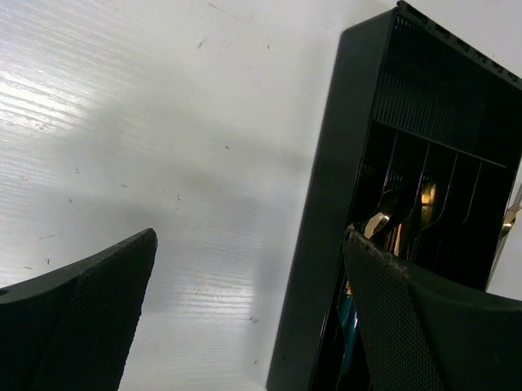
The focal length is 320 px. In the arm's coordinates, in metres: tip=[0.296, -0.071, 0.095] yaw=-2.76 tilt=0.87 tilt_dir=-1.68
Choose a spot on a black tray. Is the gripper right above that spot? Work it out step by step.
Black tray: pixel (422, 110)
Where the gripper would land: (193, 206)
Gap right in the image ≈ 0.225 m
Gap up in the image ≈ 0.079 m
Image right, in the arm's axes = (cos(yaw), sin(yaw)) = (cos(-2.76), sin(-2.76)) = (-0.928, -0.372)
Image up, in the arm's axes = (-sin(yaw), cos(yaw)) = (0.372, -0.928)
Move = gap right × image right + gap up × image up = 0.225 × (-0.928, -0.372) + 0.079 × (0.372, -0.928) = (-0.179, -0.157) m
Goal = tip + move = (0.296, -0.071) + (-0.179, -0.157) = (0.117, -0.228) m
Length of the move = √((-0.179)² + (-0.157)²) = 0.238 m
Lined up (within 0.02 m)? 0.238 ≥ 0.02, so no
